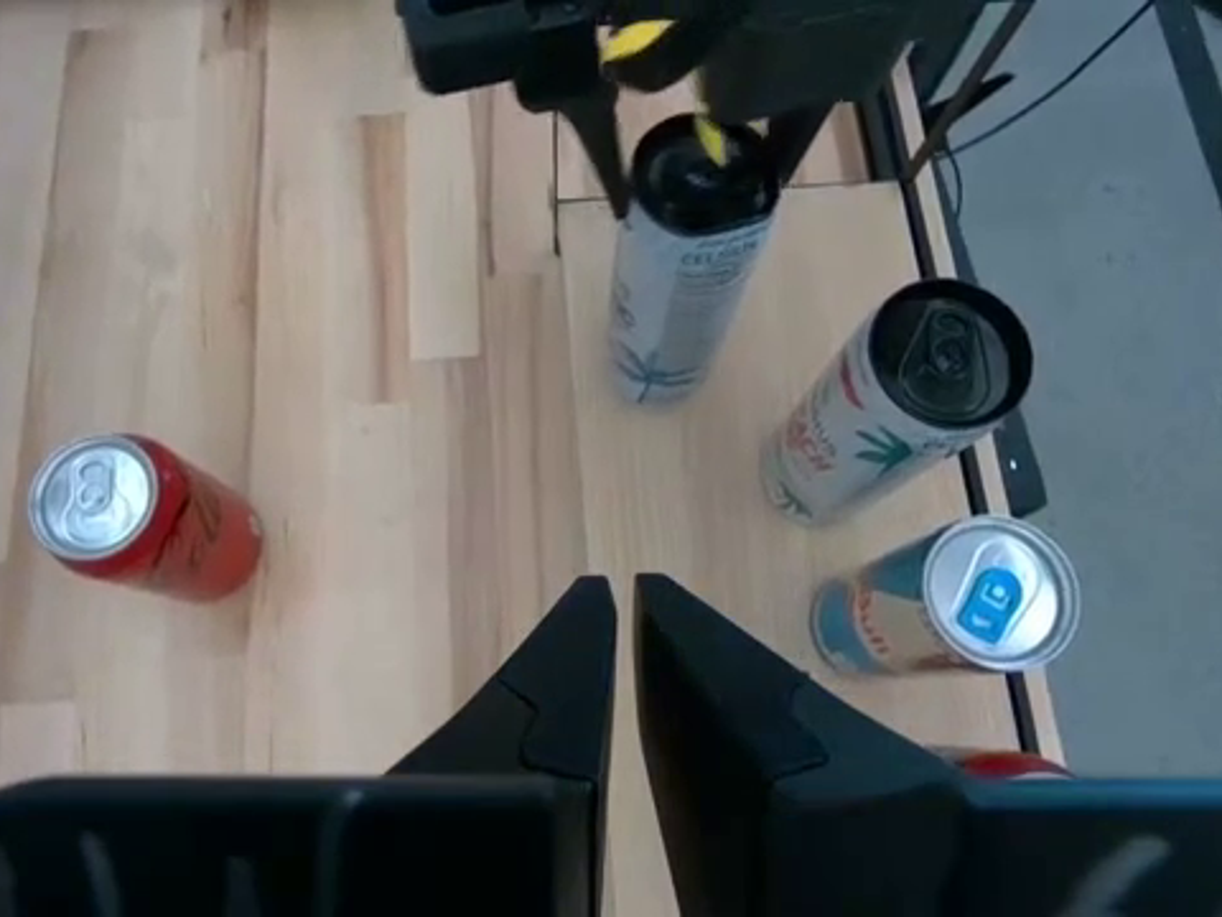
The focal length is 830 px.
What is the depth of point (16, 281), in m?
0.513
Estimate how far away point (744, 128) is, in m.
0.290
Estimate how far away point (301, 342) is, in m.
0.500
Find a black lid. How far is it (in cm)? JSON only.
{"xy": [950, 347], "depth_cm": 28.0}
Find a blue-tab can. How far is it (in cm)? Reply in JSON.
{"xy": [961, 602], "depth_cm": 27.8}
